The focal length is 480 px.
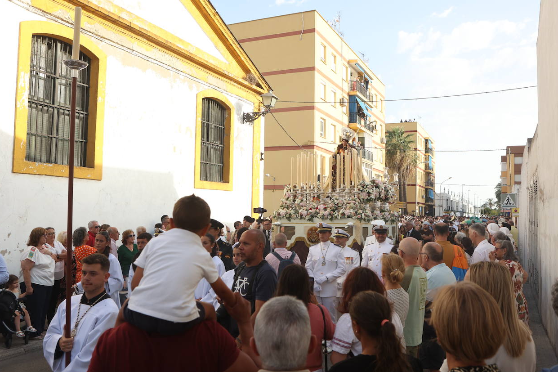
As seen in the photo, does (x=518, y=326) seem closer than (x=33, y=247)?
Yes

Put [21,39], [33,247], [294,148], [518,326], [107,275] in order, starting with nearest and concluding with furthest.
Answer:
1. [518,326]
2. [107,275]
3. [33,247]
4. [21,39]
5. [294,148]

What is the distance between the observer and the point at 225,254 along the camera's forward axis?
886 cm

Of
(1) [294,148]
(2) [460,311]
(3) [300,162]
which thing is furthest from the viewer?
(1) [294,148]

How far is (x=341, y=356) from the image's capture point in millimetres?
3628

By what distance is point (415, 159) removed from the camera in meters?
59.5

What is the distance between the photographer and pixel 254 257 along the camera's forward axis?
14.7 feet

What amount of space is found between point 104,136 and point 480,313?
11.2m

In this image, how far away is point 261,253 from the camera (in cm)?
451

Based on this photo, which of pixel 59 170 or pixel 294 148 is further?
pixel 294 148

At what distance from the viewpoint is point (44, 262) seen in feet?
26.9

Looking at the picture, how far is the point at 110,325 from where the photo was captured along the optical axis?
3545 millimetres

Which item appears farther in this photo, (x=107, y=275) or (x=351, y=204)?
(x=351, y=204)

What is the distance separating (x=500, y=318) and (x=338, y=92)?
35.1 meters

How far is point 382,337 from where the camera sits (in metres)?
2.76

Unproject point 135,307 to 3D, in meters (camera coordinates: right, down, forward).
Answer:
(-0.73, 0.62, 2.46)

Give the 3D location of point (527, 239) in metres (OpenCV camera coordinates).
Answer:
(8.52, 1.82, 16.66)

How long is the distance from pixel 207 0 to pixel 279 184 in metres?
17.7

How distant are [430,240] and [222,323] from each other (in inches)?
358

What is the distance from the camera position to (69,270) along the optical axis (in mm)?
3458

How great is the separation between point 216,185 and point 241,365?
44.9 feet

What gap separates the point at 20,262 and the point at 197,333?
23.5ft

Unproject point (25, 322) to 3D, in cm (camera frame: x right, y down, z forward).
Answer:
(-417, 225, 795)
